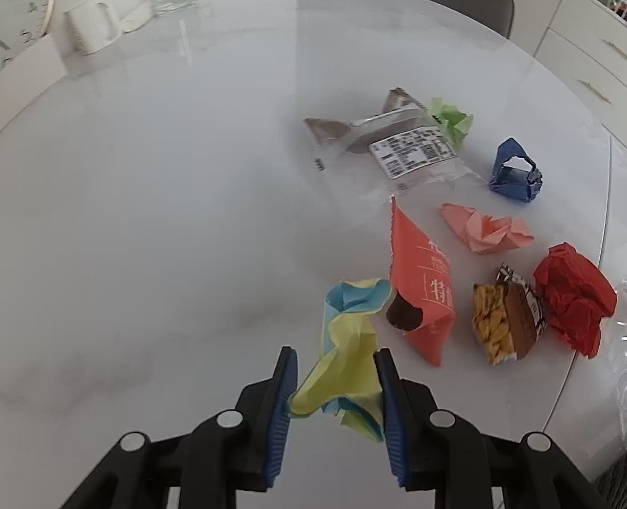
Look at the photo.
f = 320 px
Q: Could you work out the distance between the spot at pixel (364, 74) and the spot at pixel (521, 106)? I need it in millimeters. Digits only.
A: 188
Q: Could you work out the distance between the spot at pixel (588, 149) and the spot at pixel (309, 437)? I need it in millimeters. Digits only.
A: 426
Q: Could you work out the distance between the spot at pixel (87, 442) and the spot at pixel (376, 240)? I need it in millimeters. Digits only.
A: 215
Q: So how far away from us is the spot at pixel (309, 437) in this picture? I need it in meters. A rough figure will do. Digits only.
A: 0.14
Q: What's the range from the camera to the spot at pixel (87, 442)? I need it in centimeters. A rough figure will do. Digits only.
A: 13
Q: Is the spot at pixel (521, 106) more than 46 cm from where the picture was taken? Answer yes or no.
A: No
